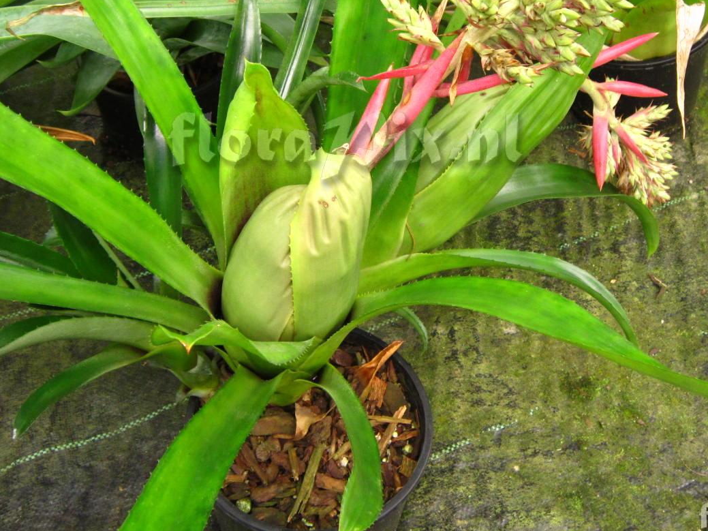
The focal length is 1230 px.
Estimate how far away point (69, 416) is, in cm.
106.9
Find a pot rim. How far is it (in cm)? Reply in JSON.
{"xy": [394, 500], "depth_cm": 87.3}
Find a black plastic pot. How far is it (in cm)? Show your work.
Position in the image: (655, 79)
Endpoints: (572, 108), (707, 61)
Span in the image = √((707 - 572)² + (108 - 61)²) = 143 px
Physical span ≈ 14.1 cm
Depth = focal length · physical span / span in the image = 1230 · 14.1 / 143 = 121.3 cm
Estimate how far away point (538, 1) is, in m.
0.630
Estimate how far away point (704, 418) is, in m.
1.072
